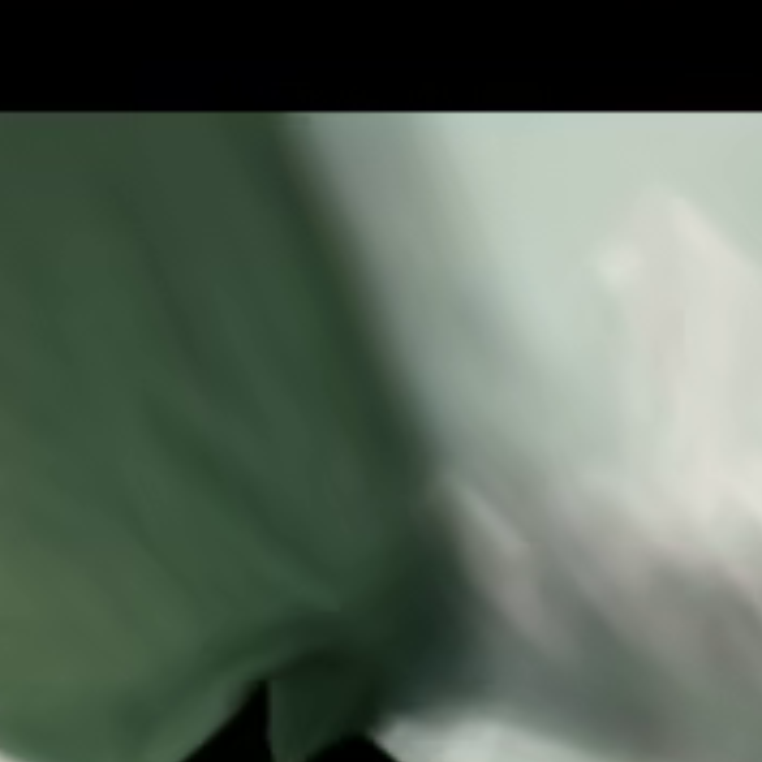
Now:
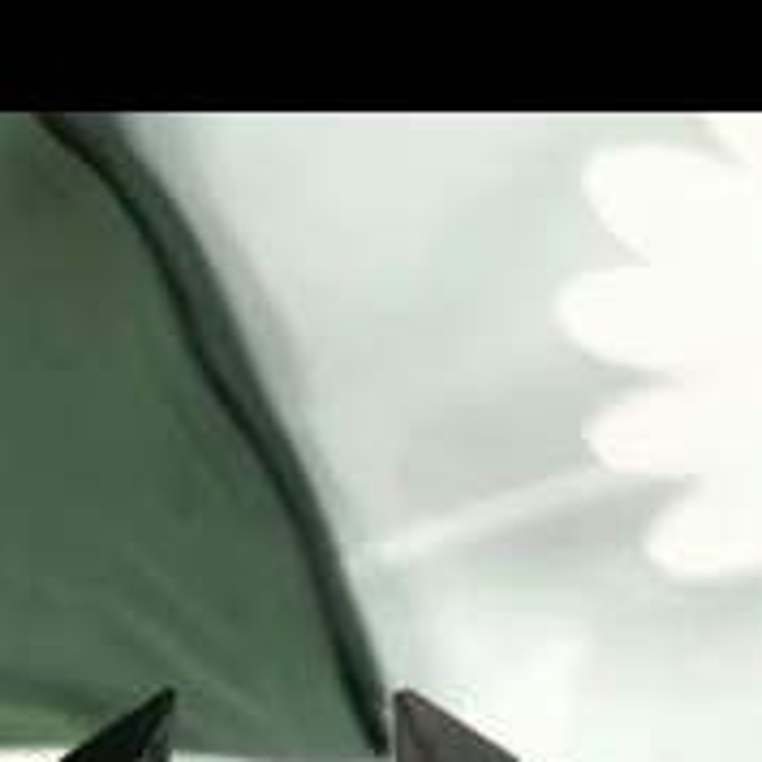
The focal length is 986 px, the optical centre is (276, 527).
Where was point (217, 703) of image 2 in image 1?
moved
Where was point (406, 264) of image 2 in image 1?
out of view
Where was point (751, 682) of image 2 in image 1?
out of view
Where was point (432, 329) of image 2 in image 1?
out of view
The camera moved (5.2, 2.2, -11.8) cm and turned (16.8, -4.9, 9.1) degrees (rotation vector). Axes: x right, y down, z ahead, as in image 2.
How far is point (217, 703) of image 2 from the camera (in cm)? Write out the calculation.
Same point in image 1: it moved, so can't triangulate
Depth: about 27.6 cm
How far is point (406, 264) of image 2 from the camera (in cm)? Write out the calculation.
Same point in image 1: out of view, so can't triangulate
Depth: about 18.1 cm
